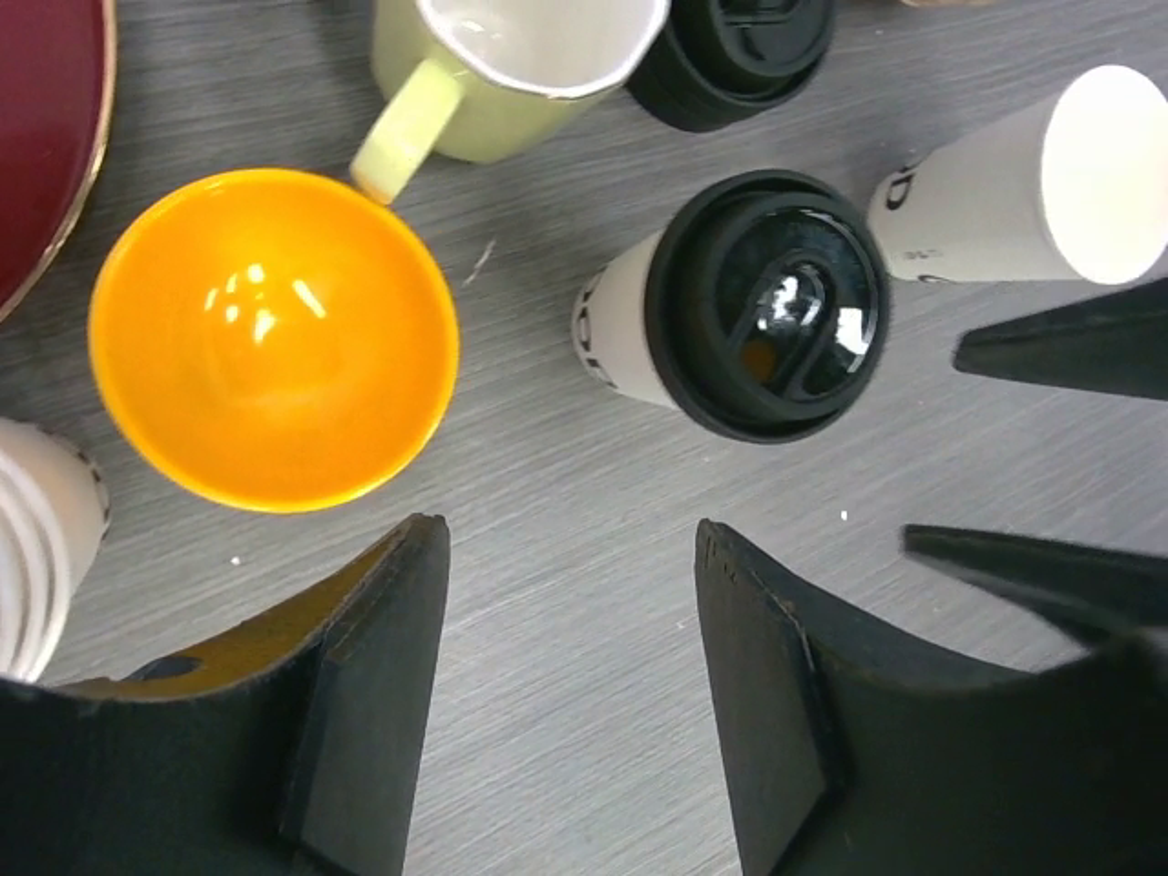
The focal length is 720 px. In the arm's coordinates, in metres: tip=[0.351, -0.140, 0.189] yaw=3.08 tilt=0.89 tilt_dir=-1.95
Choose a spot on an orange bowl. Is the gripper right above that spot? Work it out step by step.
Orange bowl: at (274, 338)
Going straight down, the gripper lands at: (429, 464)
Gap right in the image ≈ -0.060 m
Gap up in the image ≈ 0.050 m
Image right, in the arm's axes = (cos(yaw), sin(yaw)) = (cos(3.08), sin(3.08)) = (-0.998, 0.062)
Image up, in the arm's axes = (-sin(yaw), cos(yaw)) = (-0.062, -0.998)
Move = gap right × image right + gap up × image up = -0.060 × (-0.998, 0.062) + 0.050 × (-0.062, -0.998) = (0.057, -0.054) m
Goal = tip + move = (0.351, -0.140) + (0.057, -0.054) = (0.408, -0.194) m
Distance to move = √(0.057² + (-0.054)²) = 0.079 m
Lined up (within 0.02 m)? 0.079 ≥ 0.02, so no
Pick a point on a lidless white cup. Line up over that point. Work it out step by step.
Lidless white cup: at (1059, 183)
Going straight down, the gripper lands at: (429, 464)
Gap right in the image ≈ 0.233 m
Gap up in the image ≈ 0.116 m
Image right, in the arm's axes = (cos(yaw), sin(yaw)) = (cos(3.08), sin(3.08)) = (-0.998, 0.062)
Image up, in the arm's axes = (-sin(yaw), cos(yaw)) = (-0.062, -0.998)
Move = gap right × image right + gap up × image up = 0.233 × (-0.998, 0.062) + 0.116 × (-0.062, -0.998) = (-0.240, -0.101) m
Goal = tip + move = (0.351, -0.140) + (-0.240, -0.101) = (0.111, -0.241) m
Distance to move = √((-0.240)² + (-0.101)²) = 0.260 m
Lined up to begin with (within 0.02 m)? 0.260 ≥ 0.02, so no
